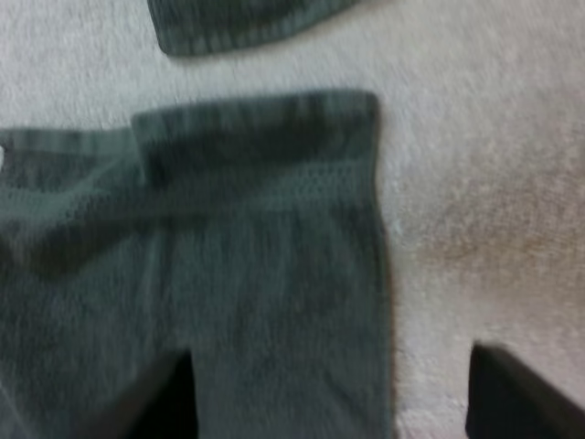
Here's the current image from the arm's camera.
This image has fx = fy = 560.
Relative to the camera, the point at (62,90) sits at a depth of 0.41 m.
Relative to the camera, the point at (60,410) sits at a depth of 0.38 m.
Relative to the camera, the point at (379,274) sits at a depth of 0.32 m.
Relative to the camera, the point at (250,365) sits at a depth of 0.34 m.
Relative to the camera, the point at (428,84) sits at a depth of 0.32 m.
Relative to the camera, the point at (78,28) sits at a depth of 0.41 m.
The estimated depth of the point at (445,361) from the camera is 0.31 m.
The direct distance between the point at (60,410) and the point at (445,361) works out to 0.26 m.
